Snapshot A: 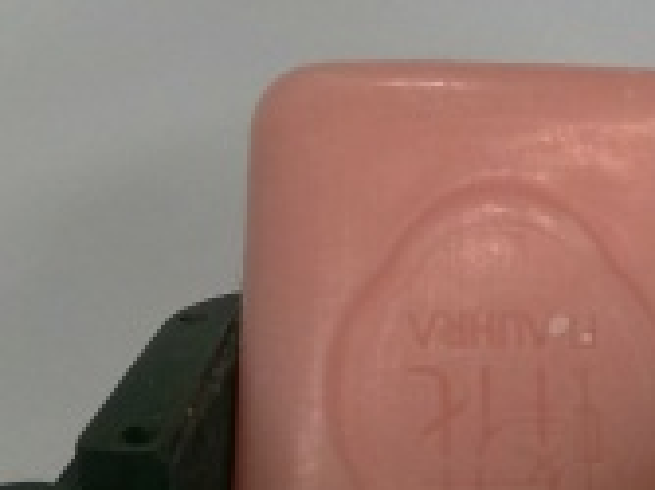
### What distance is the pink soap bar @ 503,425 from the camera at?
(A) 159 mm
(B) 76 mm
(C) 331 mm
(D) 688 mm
B

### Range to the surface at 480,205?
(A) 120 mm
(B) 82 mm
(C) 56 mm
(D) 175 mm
B

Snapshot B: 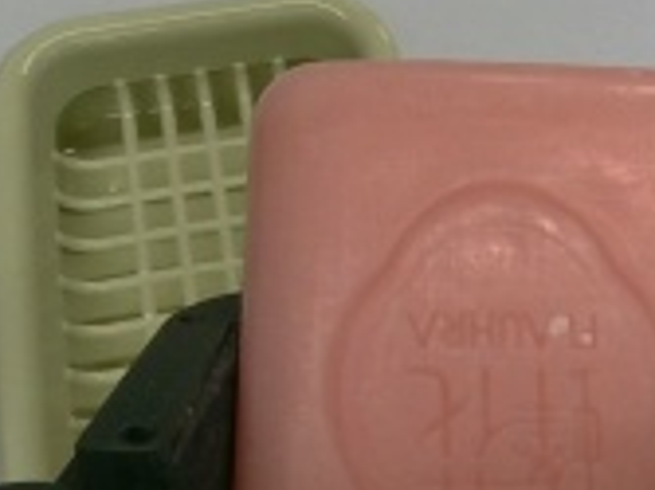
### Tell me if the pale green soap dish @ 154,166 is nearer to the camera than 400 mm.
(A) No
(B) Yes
B

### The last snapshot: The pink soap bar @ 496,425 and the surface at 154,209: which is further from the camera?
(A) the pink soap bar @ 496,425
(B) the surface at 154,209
B

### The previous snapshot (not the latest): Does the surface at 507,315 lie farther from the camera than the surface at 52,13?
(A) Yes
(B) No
B

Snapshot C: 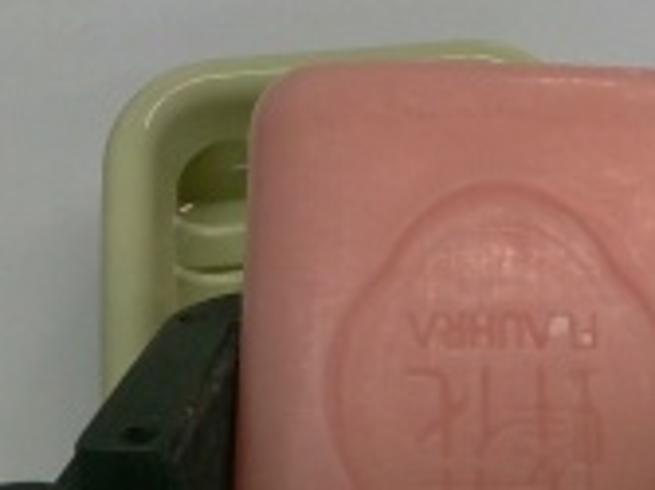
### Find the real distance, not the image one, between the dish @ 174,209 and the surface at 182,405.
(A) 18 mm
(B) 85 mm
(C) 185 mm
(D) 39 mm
B

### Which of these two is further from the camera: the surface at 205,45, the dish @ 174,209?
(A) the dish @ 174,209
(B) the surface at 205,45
B

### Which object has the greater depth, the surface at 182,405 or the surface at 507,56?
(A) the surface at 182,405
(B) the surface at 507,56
B

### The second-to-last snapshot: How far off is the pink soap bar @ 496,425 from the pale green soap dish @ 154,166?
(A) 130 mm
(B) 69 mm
A

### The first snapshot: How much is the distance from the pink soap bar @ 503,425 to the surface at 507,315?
10 mm.

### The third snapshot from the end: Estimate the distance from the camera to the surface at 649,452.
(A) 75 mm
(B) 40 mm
A

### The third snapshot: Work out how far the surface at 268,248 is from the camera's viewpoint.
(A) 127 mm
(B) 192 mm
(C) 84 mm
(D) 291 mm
C

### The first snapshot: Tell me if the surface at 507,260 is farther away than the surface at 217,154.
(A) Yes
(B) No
B

